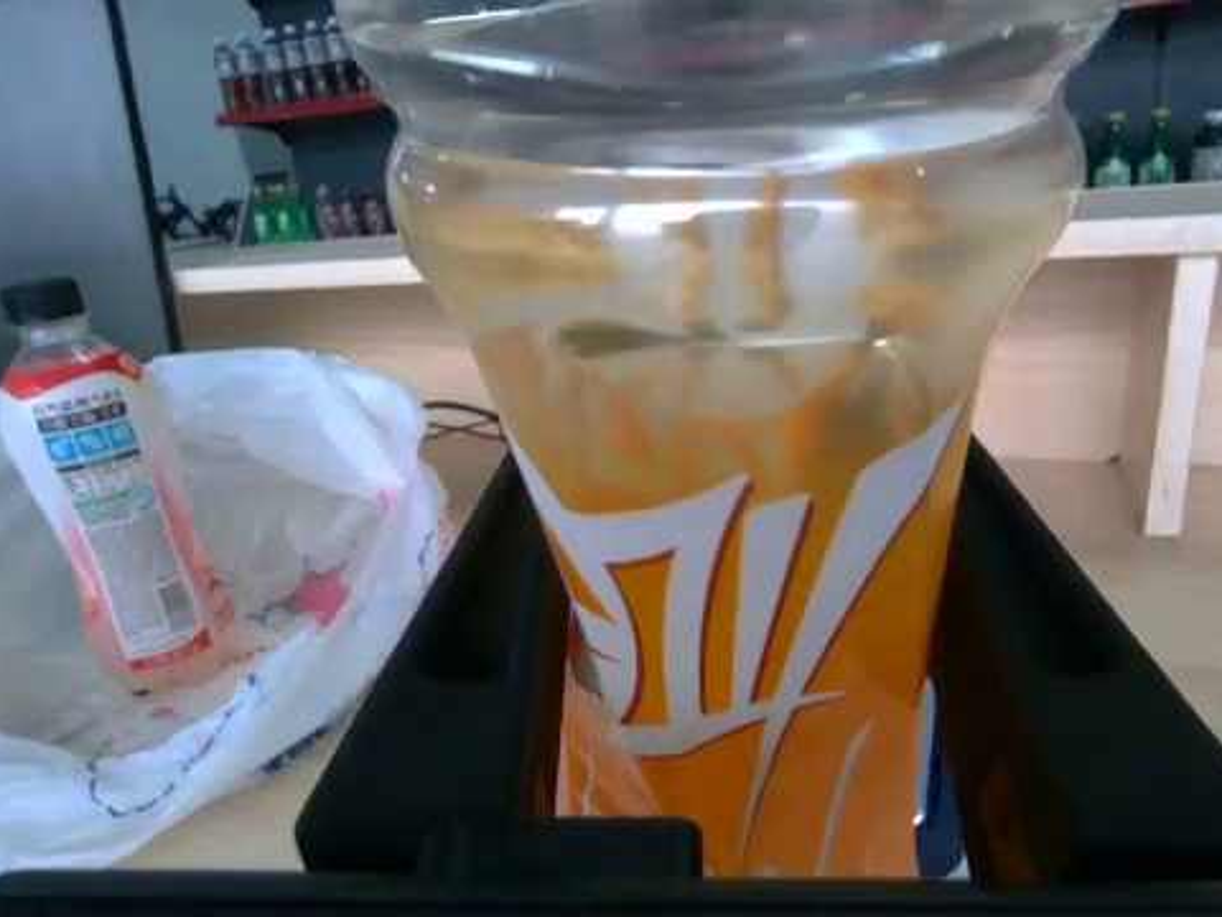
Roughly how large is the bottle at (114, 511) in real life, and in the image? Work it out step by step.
Physical size ≈ 20.2 cm
Edges: (35, 280), (174, 685)
Apparent size = √((174 − 35)² + (685 − 280)²) = 428 px
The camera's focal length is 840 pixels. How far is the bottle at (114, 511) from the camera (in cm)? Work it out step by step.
Distance = focal length × physical size / apparent size = 840 × 20.2 / 428 = 39.6 cm
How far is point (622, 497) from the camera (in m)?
0.08
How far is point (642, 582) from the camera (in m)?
0.08
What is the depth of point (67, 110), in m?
0.61
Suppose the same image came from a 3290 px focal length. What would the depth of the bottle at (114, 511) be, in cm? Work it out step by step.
Distance = focal length × physical size / apparent size = 3290 × 20.2 / 428 = 155.3 cm
